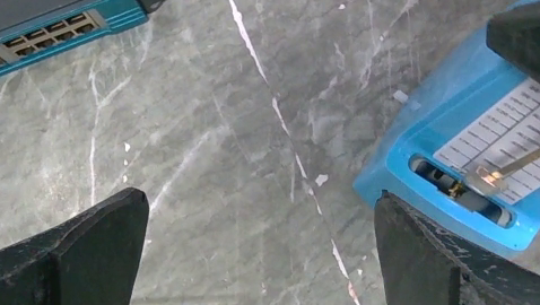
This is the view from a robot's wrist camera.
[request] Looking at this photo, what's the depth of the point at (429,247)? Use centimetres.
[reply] Maybe 9.7 centimetres.
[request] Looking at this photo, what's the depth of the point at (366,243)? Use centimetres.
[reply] Maybe 29.8 centimetres.
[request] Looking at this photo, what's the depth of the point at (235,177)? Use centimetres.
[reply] Maybe 31.3 centimetres.
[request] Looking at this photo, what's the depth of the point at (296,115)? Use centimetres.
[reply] Maybe 31.9 centimetres.
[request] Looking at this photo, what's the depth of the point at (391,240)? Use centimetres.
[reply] Maybe 12.8 centimetres.
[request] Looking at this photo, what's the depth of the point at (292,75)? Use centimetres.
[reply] Maybe 32.6 centimetres.
